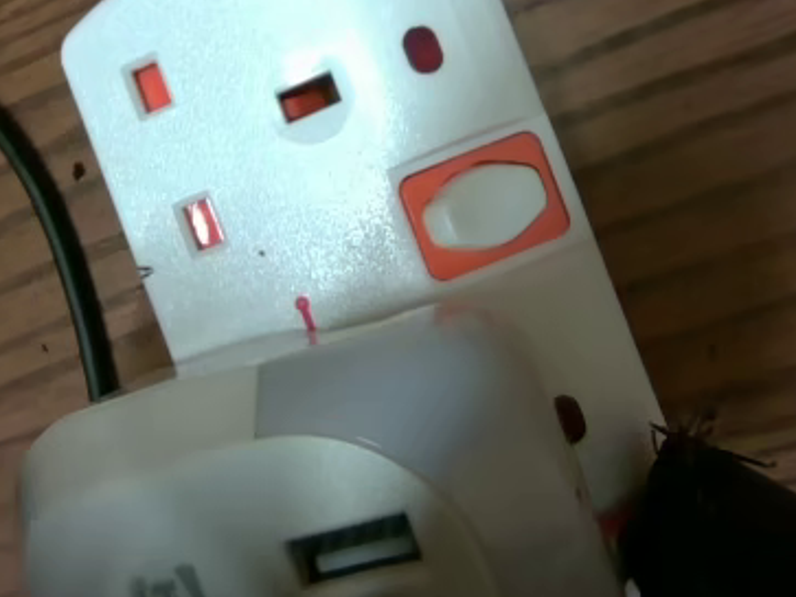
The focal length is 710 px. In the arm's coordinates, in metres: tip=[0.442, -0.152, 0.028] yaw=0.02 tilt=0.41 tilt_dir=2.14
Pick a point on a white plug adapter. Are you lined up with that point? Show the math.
White plug adapter: pixel (334, 475)
Where the gripper would land: (303, 471)
Offset right in the picture ~ 0.008 m
Offset up in the picture ~ 0.011 m
Picture right, in the arm's axes = (cos(yaw), sin(yaw)) = (cos(0.02), sin(0.02)) = (1.000, 0.020)
Picture up, in the arm's axes = (-sin(yaw), cos(yaw)) = (-0.020, 1.000)
Move = offset right * picture right + offset up * picture up = 0.008 * (1.000, 0.020) + 0.011 * (-0.020, 1.000) = (0.008, 0.011) m
Goal = tip + move = (0.442, -0.152) + (0.008, 0.011) = (0.450, -0.141) m
Distance to move = sqrt(0.008**2 + 0.011**2) = 0.014 m
Lined up (within 0.02 m)? 0.014 < 0.02, so yes
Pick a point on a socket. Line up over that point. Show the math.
Socket: pixel (266, 60)
Where the gripper would land: (303, 471)
Offset right in the picture ~ -0.008 m
Offset up in the picture ~ 0.055 m
Picture right, in the arm's axes = (cos(yaw), sin(yaw)) = (cos(0.02), sin(0.02)) = (1.000, 0.020)
Picture up, in the arm's axes = (-sin(yaw), cos(yaw)) = (-0.020, 1.000)
Move = offset right * picture right + offset up * picture up = -0.008 * (1.000, 0.020) + 0.055 * (-0.020, 1.000) = (-0.009, 0.055) m
Goal = tip + move = (0.442, -0.152) + (-0.009, 0.055) = (0.433, -0.097) m
Distance to move = sqrt((-0.009)**2 + 0.055**2) = 0.056 m
Lined up before moving (within 0.02 m)? 0.056 >= 0.02, so no
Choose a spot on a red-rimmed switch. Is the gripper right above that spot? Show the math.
Red-rimmed switch: pixel (490, 211)
Where the gripper would land: (303, 471)
Offset right in the picture ~ 0.024 m
Offset up in the picture ~ 0.035 m
Picture right, in the arm's axes = (cos(yaw), sin(yaw)) = (cos(0.02), sin(0.02)) = (1.000, 0.020)
Picture up, in the arm's axes = (-sin(yaw), cos(yaw)) = (-0.020, 1.000)
Move = offset right * picture right + offset up * picture up = 0.024 * (1.000, 0.020) + 0.035 * (-0.020, 1.000) = (0.023, 0.035) m
Goal = tip + move = (0.442, -0.152) + (0.023, 0.035) = (0.465, -0.117) m
Distance to move = sqrt(0.023**2 + 0.035**2) = 0.042 m
Lined up (within 0.02 m)? 0.042 >= 0.02, so no
